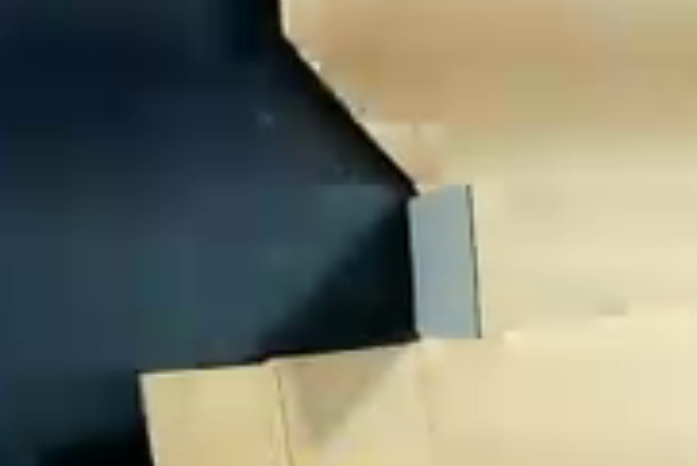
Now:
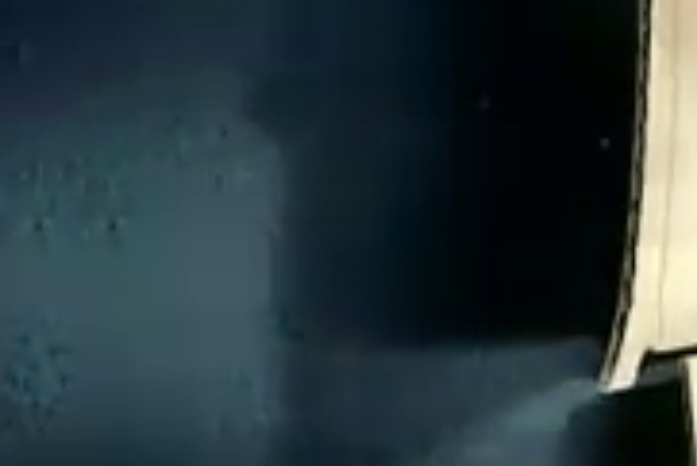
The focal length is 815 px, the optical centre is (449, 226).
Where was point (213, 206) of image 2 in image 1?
out of view
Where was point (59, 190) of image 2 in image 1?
out of view
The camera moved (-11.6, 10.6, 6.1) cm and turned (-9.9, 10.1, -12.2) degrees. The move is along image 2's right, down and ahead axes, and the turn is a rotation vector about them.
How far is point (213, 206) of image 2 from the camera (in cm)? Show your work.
Same point in image 1: out of view, so can't triangulate
Estimated depth ≈ 8.8 cm
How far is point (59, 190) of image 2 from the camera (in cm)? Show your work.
Same point in image 1: out of view, so can't triangulate
Estimated depth ≈ 7.8 cm
